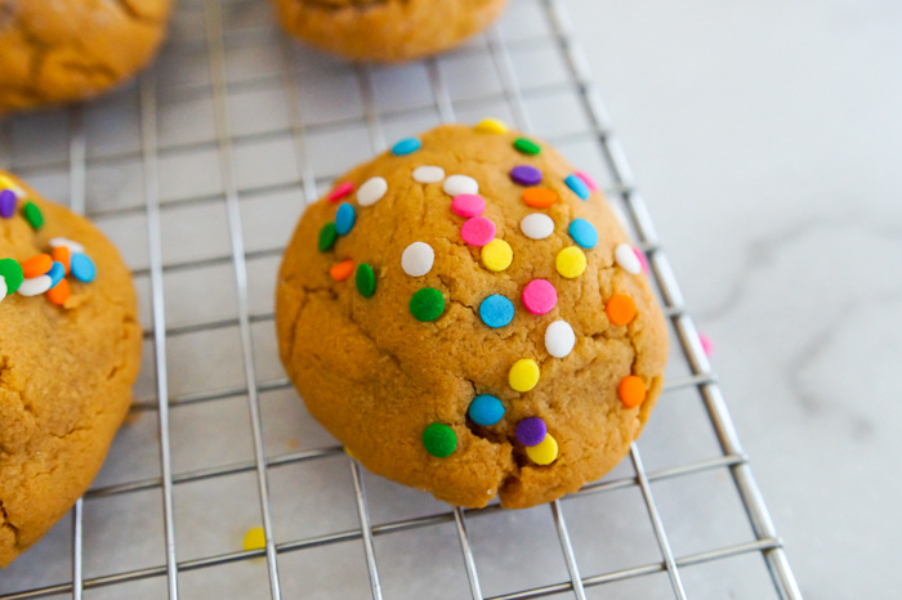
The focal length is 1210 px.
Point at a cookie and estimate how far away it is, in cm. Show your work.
Location: (473, 318)
Edge pixels: (322, 198), (628, 450)
Size in pixels = √((628 - 322)² + (450 - 198)²) = 396 px
Physical size ≈ 6.1 cm
Depth = focal length · physical size / size in pixels = 1210 · 6.1 / 396 = 18.6 cm
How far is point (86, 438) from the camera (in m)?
0.189
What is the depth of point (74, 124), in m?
0.238
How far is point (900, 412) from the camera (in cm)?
21.1
